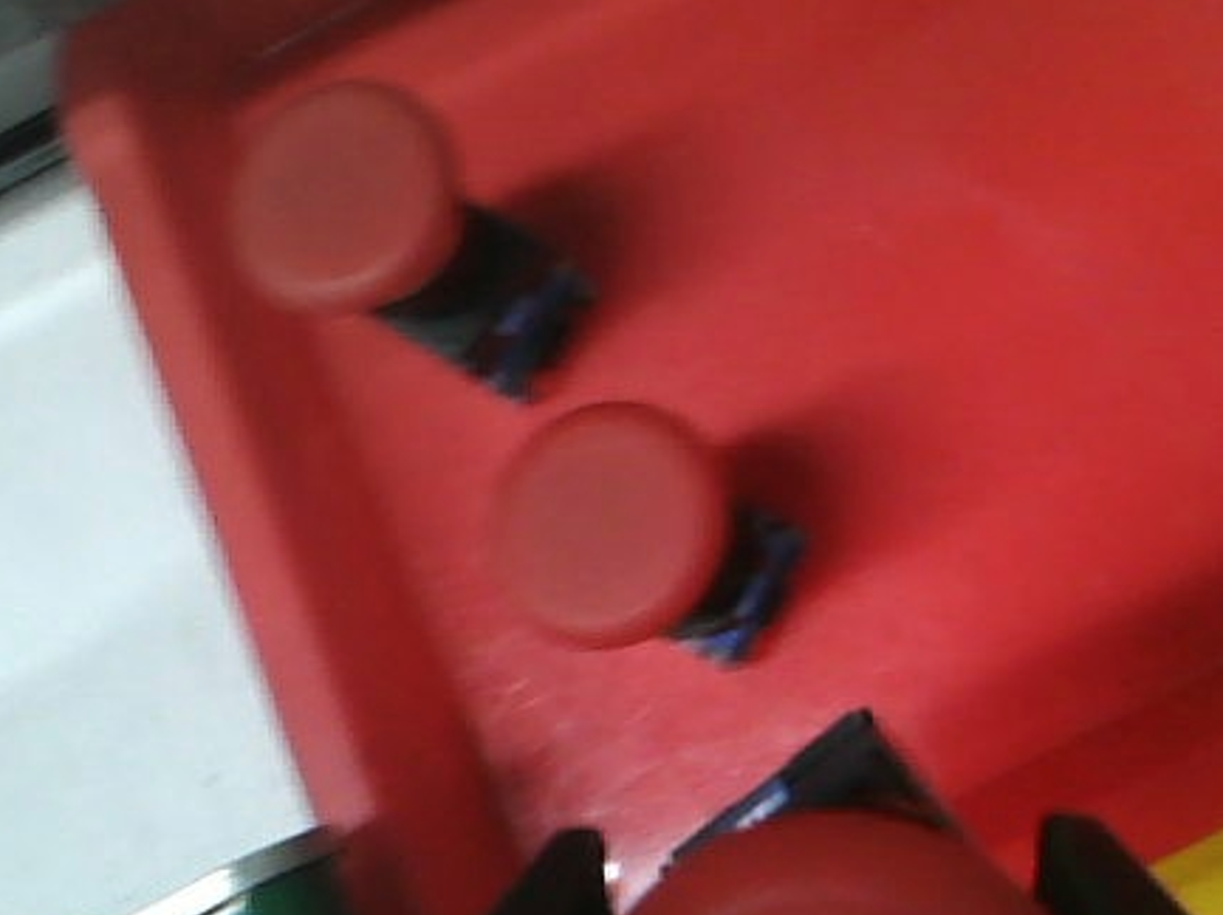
> What's the grasp width for the button @ x=348, y=210?
0.038 m
> what is distance of the red tray to the camera
0.280 m
> What distance separates the button @ x=348, y=210 from the red tray @ x=1207, y=303?
0.163 m
